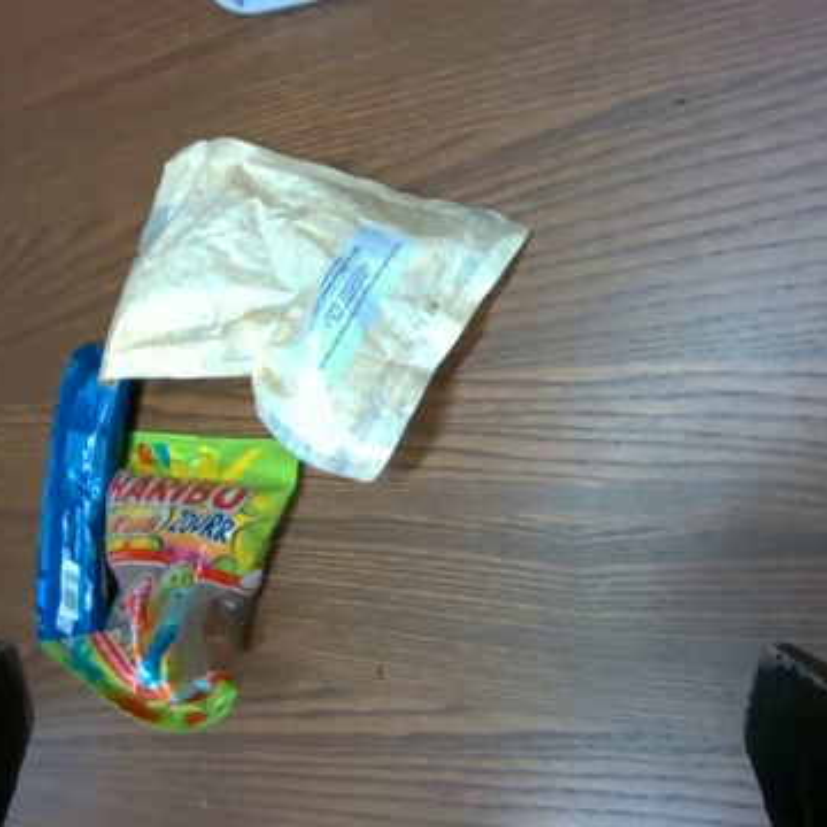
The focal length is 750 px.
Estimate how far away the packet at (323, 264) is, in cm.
38.9
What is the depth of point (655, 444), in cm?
32.9
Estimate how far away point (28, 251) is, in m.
0.52
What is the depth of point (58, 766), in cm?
49.9
